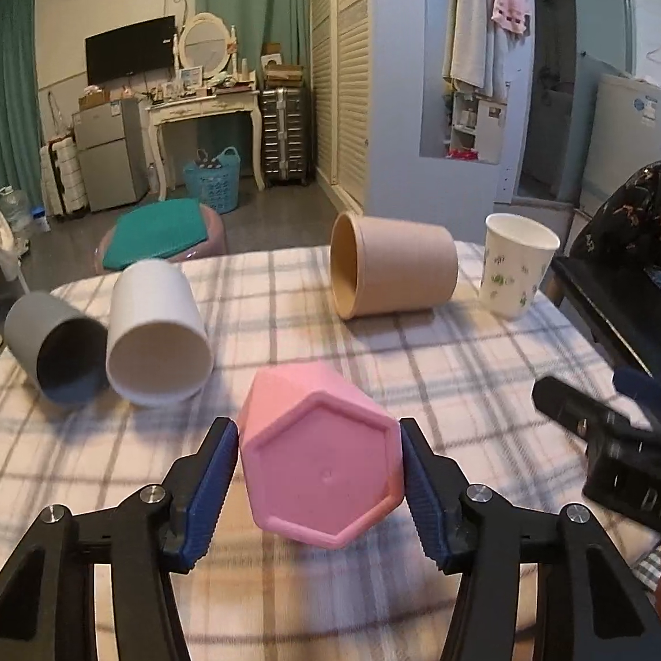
1. Suppose you stand behind the camera facing the same way. Which shoulder, left or right, is the white cup at <521, 246> farther from?
left
2. To carry something from the brown paper cup at <386, 264> over to the white cup at <521, 246>, which direction in the camera image does the arm travel, left or right?
right
3. Cutting away the image from the top down, is the pink hexagonal cup at <319, 446> gone before the grey cup at <59, 345>?
no
4. If the robot must leave behind whichever item appears nearer the top of the photo, which of the grey cup at <59, 345> or the pink hexagonal cup at <319, 446> does it take?
the pink hexagonal cup
5. If a cord tied at the lens exactly reached the pink hexagonal cup at <319, 446>, would it be too short for the white cup at <521, 246>?
yes
6. If a function returns true when its first argument is nearer the camera, does `check(the grey cup at <59, 345>, the pink hexagonal cup at <319, 446>)` return true?
no
